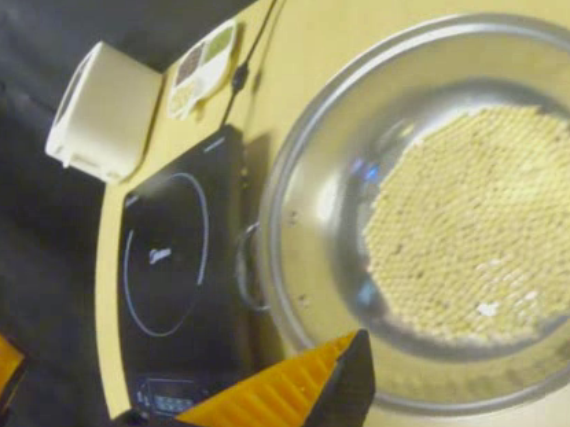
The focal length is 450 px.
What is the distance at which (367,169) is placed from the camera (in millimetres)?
356

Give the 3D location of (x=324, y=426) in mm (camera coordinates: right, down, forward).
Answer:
(4, 62, 104)

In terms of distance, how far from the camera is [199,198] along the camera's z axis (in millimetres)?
468

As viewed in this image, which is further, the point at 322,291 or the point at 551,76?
the point at 322,291

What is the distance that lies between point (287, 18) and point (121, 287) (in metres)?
0.470

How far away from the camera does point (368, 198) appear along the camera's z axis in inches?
14.13

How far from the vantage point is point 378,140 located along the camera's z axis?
1.138ft

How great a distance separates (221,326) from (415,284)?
18.6 cm

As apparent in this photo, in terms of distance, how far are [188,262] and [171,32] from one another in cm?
51.7

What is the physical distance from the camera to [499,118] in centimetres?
28.5

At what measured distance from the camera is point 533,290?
24.0 centimetres

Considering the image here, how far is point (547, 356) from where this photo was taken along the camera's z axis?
20.3 cm

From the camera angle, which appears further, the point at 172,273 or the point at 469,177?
the point at 172,273

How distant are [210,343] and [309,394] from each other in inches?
12.00

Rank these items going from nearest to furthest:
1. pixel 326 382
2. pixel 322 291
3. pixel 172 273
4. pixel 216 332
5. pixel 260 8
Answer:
pixel 326 382 → pixel 322 291 → pixel 216 332 → pixel 172 273 → pixel 260 8

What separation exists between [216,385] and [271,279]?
0.513 ft

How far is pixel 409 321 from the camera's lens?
0.303 metres

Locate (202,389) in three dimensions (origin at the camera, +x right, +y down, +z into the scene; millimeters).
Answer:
(-97, 188, 398)

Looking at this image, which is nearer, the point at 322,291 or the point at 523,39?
the point at 523,39

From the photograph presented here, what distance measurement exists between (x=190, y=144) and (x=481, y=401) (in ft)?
1.819

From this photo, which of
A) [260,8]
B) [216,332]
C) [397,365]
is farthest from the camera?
[260,8]

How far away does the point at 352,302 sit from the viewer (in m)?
0.329

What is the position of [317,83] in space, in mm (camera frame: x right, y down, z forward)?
(30, -161, 470)
